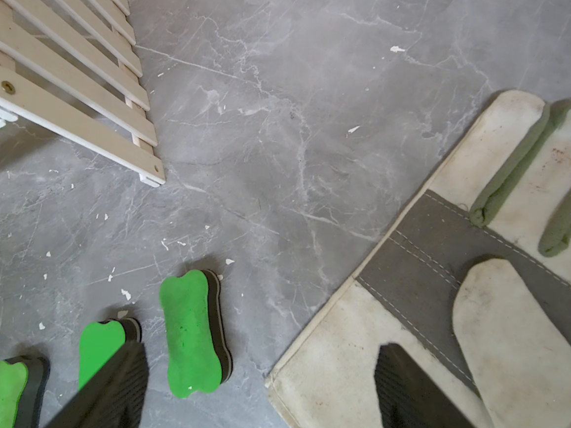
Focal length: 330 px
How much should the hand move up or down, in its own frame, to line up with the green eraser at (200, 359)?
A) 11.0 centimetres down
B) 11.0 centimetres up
A
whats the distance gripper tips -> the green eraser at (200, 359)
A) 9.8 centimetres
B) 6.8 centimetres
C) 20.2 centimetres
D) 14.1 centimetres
D
